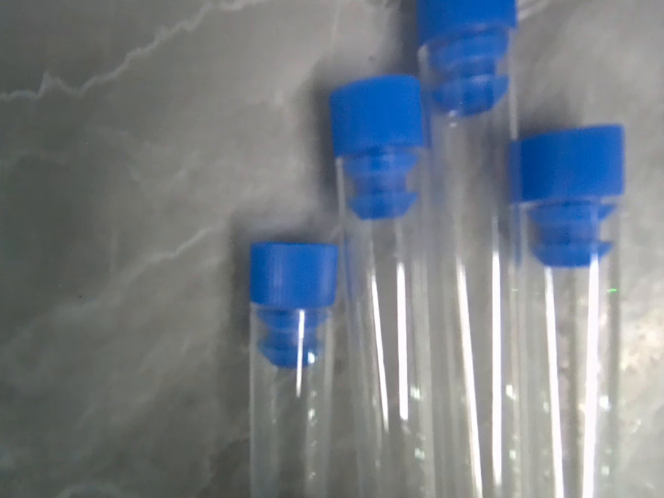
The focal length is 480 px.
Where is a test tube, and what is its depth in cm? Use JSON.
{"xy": [290, 268], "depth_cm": 8.8}
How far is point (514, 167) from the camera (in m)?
0.08
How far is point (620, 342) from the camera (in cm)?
8.7
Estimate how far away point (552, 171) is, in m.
0.07
